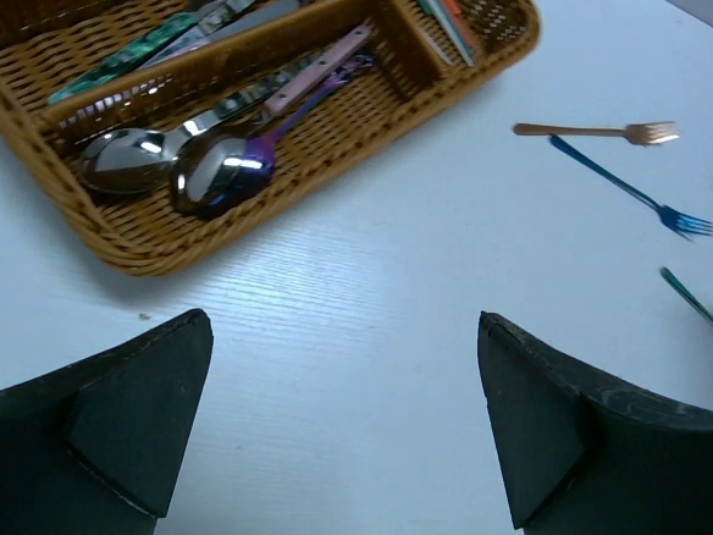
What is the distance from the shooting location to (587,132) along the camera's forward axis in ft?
1.61

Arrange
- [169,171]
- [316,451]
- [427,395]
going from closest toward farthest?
[169,171] → [316,451] → [427,395]

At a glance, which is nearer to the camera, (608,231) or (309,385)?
(309,385)

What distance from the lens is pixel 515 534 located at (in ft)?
1.23

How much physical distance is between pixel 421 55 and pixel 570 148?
20.7cm

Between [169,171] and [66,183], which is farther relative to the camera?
[169,171]

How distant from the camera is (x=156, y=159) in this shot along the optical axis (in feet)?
0.99

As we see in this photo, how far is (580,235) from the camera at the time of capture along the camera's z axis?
46.0 cm

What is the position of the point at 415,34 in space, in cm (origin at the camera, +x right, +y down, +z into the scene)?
(4.4, -17.3, 35.5)

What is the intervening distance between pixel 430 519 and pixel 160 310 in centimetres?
24.4

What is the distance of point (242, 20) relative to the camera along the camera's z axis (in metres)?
0.35

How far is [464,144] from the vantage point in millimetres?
428

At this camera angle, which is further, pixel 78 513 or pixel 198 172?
pixel 198 172

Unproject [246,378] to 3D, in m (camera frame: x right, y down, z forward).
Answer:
(-0.074, 0.074, 0.323)

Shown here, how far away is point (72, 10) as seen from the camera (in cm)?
30.9

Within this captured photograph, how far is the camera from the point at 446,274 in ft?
1.30

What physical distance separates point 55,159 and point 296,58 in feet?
0.64

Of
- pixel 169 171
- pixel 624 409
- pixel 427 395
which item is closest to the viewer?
pixel 624 409

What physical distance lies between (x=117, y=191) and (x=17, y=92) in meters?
0.09

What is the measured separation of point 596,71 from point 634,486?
0.56 meters

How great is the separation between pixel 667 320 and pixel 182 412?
51.0 centimetres

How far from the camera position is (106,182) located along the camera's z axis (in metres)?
0.29

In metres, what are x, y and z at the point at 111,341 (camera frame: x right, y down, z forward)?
(-0.153, 0.046, 0.298)
